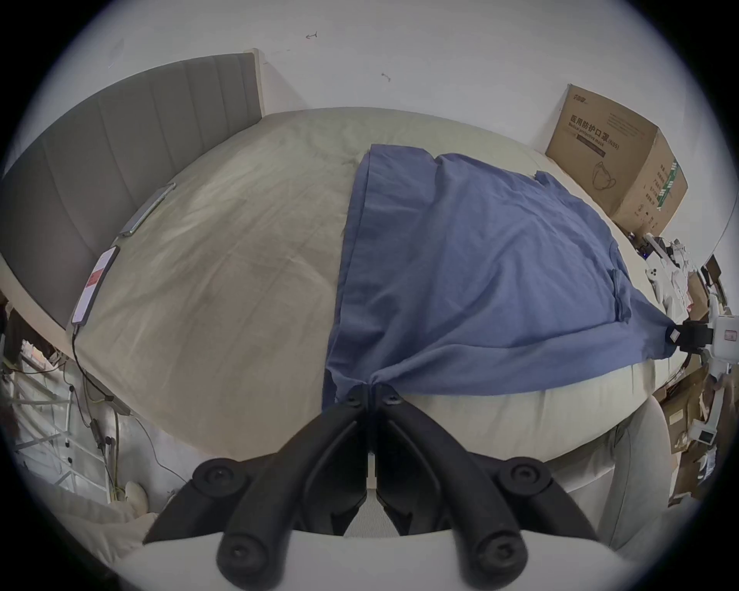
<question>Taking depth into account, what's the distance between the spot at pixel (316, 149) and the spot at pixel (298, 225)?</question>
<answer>27.0 cm</answer>
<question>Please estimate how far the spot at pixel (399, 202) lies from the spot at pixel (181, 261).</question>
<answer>29.0 cm</answer>
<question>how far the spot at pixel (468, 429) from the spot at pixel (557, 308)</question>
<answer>18.2 cm</answer>
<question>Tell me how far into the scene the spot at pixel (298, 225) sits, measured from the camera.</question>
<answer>23.9 cm</answer>
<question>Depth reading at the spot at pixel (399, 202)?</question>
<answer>26.7 cm</answer>
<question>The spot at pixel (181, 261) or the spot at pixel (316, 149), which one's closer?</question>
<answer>The spot at pixel (181, 261)</answer>
